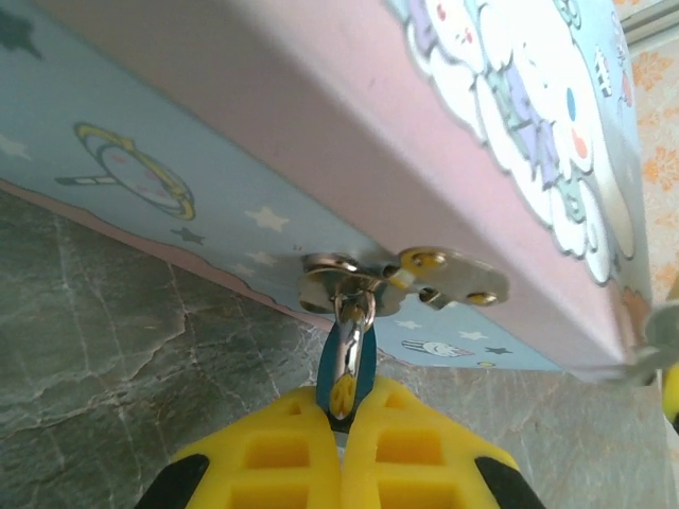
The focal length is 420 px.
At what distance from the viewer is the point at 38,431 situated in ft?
0.252

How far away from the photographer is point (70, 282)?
84mm

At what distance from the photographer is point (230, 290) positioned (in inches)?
4.30

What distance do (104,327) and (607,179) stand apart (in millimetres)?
118

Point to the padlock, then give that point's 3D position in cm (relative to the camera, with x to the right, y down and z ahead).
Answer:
(347, 361), at (0.2, 2.0, 7.8)

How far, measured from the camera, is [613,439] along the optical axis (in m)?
0.322

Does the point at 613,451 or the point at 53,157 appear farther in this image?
the point at 613,451

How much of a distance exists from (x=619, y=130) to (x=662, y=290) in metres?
0.529

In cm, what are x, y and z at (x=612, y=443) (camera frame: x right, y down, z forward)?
(21.4, 14.5, 31.8)

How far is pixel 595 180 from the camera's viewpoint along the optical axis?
90 mm

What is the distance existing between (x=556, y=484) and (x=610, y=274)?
0.205 metres

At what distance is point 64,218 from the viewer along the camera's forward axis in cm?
8.5

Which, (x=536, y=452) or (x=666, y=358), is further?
(x=536, y=452)

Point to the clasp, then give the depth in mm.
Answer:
(395,278), 71 mm

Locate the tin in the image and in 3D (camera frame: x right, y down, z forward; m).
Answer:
(191,127), at (-0.017, -0.015, 0.049)

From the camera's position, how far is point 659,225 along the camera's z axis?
530 mm

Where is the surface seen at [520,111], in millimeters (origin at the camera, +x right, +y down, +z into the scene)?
(30, -23, 66)

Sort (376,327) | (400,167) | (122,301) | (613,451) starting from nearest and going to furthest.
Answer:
(400,167), (122,301), (376,327), (613,451)

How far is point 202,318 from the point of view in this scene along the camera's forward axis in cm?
10.2
